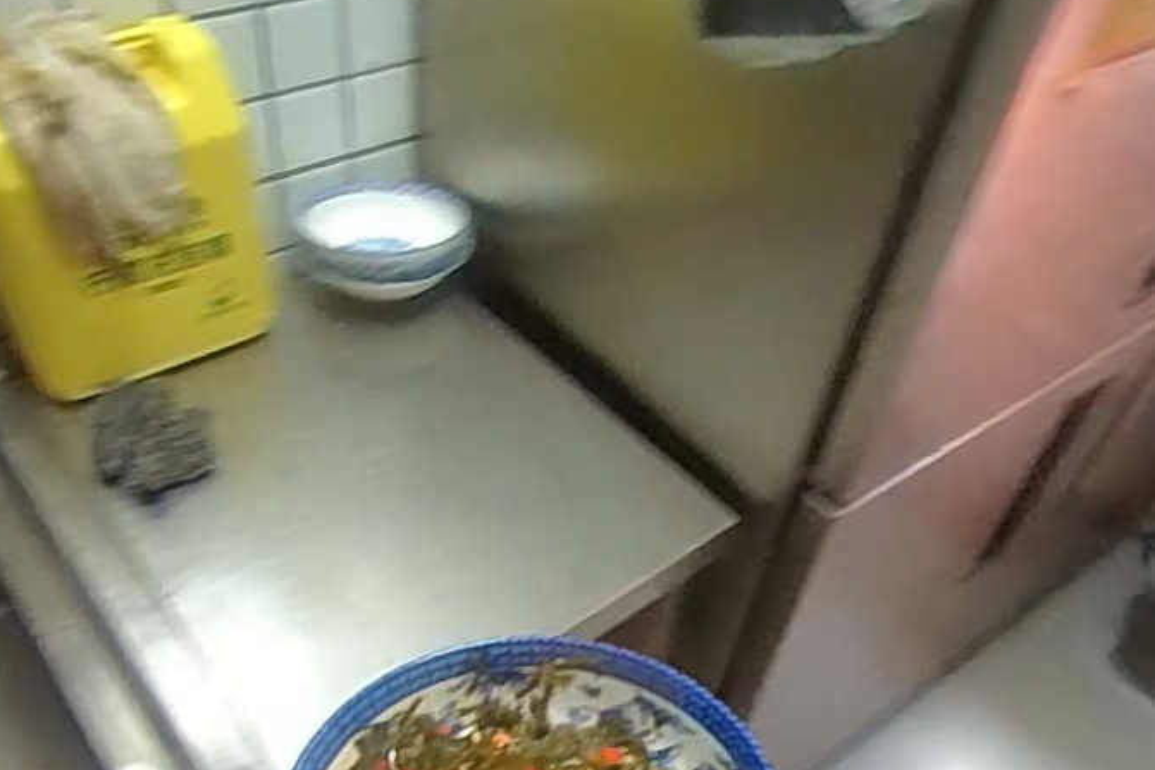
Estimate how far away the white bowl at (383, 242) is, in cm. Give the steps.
Endpoints: (295, 250), (475, 237)
True size ≈ 22.3 cm
Size in the image = sqrt((475 - 295)^2 + (250 - 237)^2) = 180 px
Focal length ≈ 980 px
Distance from the camera = focal length * true size / size in the image = 980 * 22.3 / 180 = 121.4 cm
